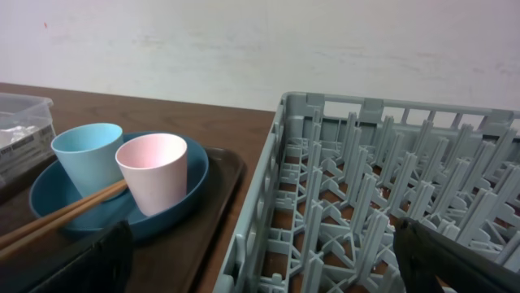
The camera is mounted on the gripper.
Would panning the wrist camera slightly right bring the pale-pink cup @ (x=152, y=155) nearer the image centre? No
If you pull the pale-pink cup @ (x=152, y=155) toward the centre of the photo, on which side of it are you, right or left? Right
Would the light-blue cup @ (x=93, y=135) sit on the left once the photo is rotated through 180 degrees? No
